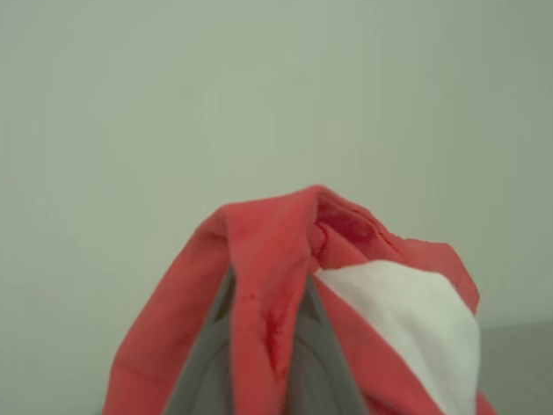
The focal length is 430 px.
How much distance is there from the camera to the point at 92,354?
0.539m

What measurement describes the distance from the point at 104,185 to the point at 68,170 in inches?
1.55

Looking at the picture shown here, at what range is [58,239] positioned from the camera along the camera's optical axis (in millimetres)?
490

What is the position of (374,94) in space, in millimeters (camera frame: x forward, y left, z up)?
(536, -119, 137)

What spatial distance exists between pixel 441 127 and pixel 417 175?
68 mm

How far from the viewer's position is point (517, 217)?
2.134 ft

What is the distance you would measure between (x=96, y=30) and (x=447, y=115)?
425mm

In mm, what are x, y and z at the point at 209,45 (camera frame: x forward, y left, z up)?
(475, 71, 172)

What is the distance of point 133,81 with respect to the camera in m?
0.466

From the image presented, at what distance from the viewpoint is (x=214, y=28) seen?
47.1cm

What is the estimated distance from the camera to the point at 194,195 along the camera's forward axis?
0.515 meters

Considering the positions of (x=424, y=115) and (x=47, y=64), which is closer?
(x=47, y=64)

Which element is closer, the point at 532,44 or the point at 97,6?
the point at 97,6

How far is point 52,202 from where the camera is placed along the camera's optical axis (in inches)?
18.82

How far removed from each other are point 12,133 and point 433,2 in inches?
19.29

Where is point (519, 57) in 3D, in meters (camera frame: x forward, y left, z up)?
(0.575, -0.320, 0.197)

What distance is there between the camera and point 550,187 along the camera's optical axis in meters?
0.651

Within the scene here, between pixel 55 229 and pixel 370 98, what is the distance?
39.8cm

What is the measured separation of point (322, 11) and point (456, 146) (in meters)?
0.252

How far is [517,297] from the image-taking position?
68.7 centimetres

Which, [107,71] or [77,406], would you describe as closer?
[107,71]
